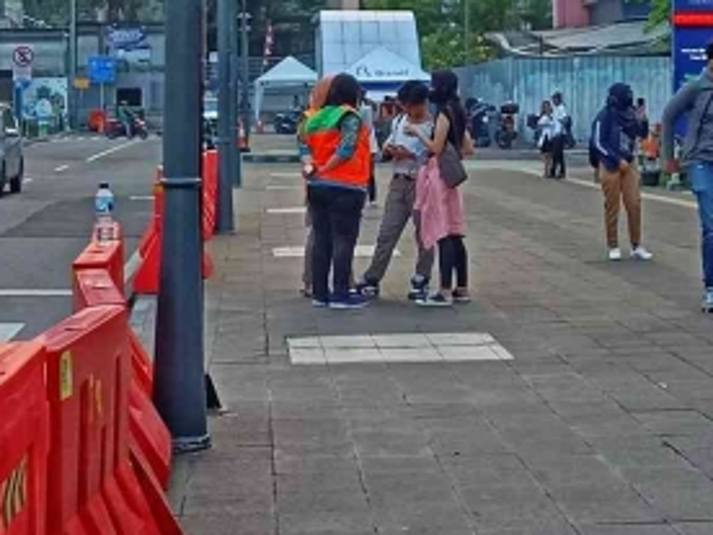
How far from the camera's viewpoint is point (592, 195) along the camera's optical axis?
98.5 feet

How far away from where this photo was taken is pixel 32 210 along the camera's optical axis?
2726 centimetres

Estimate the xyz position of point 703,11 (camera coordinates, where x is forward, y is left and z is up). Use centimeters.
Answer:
(2663, -501, 369)

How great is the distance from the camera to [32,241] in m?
21.2

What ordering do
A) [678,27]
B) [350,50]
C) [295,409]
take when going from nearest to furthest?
[295,409]
[678,27]
[350,50]

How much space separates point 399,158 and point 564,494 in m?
6.66

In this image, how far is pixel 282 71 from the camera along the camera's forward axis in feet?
245

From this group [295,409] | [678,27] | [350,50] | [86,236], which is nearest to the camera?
[295,409]

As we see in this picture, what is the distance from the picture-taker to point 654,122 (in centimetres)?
4675

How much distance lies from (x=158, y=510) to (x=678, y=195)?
2405 centimetres

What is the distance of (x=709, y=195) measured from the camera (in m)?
12.8

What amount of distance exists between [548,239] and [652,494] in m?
13.2

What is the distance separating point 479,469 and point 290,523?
1125 mm

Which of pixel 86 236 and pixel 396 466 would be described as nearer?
pixel 396 466

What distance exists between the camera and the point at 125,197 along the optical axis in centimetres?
3092

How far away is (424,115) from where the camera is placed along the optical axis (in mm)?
13560

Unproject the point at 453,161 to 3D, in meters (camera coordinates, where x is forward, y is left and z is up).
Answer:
(13.26, -0.69, 0.76)

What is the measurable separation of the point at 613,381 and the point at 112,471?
4704 mm

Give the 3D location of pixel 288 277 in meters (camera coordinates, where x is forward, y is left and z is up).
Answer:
(15.93, 0.58, -0.09)

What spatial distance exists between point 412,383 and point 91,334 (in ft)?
15.1

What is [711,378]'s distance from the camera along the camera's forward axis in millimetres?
9880

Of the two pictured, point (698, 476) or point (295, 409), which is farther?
point (295, 409)
